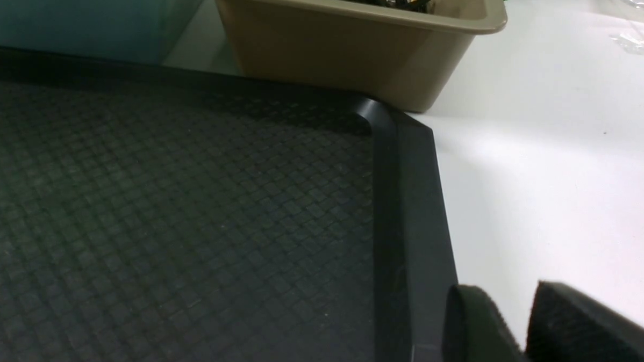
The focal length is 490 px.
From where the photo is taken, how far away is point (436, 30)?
333 millimetres

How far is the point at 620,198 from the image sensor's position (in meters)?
0.36

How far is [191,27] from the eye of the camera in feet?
1.62

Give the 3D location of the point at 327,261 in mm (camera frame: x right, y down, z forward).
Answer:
(3, 47, 282)

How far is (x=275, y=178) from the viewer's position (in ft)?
1.09

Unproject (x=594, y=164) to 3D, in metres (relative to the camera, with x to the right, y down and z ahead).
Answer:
(0.217, -0.013, 0.387)

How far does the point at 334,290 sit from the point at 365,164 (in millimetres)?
114

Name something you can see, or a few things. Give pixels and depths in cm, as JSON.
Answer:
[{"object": "brown bin", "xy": [342, 50], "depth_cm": 37.0}]

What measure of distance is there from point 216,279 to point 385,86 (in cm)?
21.3

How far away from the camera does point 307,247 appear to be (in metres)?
0.29

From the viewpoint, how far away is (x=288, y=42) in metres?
0.37

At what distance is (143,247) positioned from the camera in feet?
0.91

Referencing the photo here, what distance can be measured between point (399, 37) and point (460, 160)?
104 mm

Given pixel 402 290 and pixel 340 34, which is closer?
pixel 402 290

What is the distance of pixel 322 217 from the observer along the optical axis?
308 mm

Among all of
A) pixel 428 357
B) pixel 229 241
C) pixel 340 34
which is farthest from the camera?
pixel 340 34

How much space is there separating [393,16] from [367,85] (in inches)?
2.93

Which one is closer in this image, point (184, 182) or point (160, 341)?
point (160, 341)
